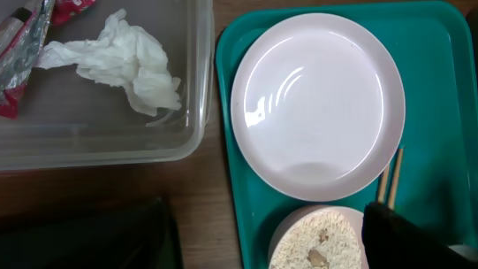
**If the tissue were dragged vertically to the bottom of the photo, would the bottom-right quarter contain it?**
no

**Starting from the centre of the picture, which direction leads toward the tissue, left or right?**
left

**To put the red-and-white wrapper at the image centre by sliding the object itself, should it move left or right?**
right

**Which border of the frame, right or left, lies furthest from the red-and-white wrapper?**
right

